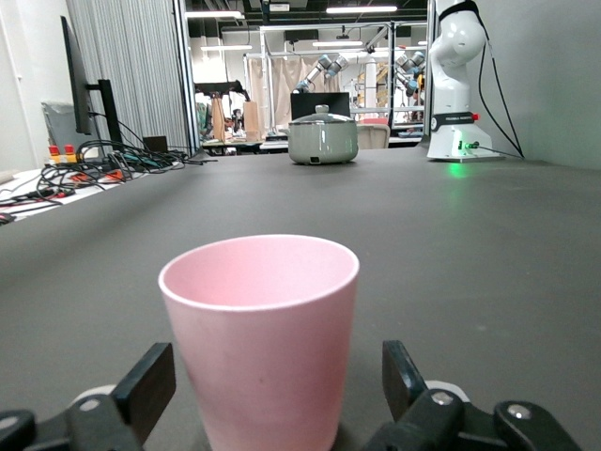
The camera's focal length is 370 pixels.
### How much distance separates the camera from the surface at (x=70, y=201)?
31.1 inches

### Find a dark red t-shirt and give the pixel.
no dark red t-shirt in view

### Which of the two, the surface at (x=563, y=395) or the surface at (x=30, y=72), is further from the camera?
the surface at (x=30, y=72)

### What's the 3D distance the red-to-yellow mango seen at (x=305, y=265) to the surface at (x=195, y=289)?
no red-to-yellow mango in this image

